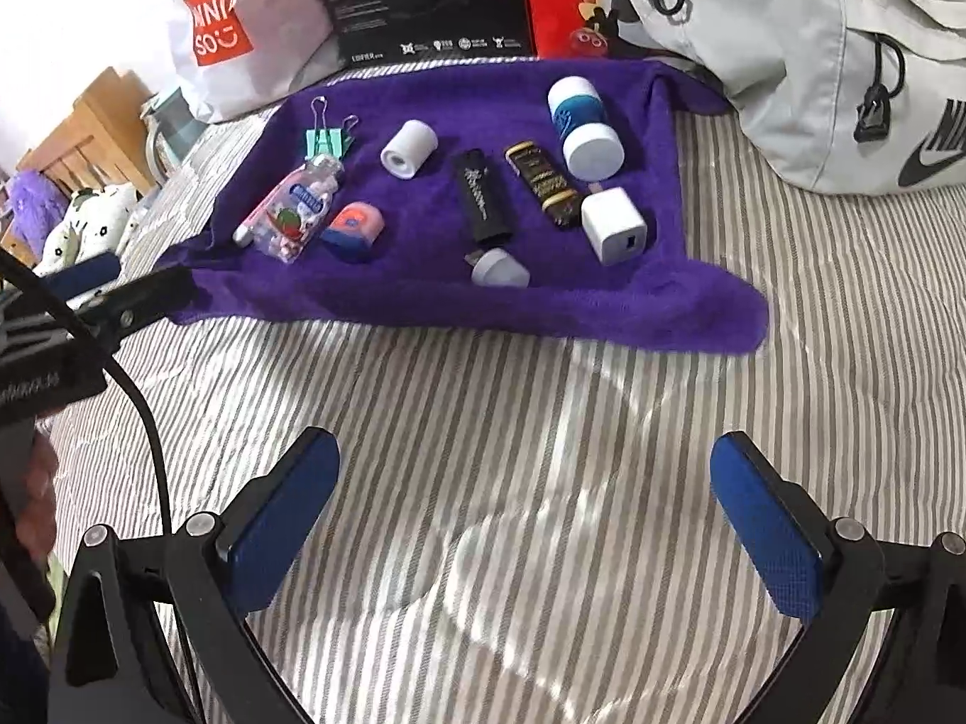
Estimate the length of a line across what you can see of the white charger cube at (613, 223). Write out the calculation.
Real span ≈ 3.9 cm
Edges: (598, 193), (630, 258)
Span in pixels = √((630 − 598)² + (258 − 193)²) = 72 px
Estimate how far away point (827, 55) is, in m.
0.164
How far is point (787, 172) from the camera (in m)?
0.248
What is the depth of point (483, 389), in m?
0.214
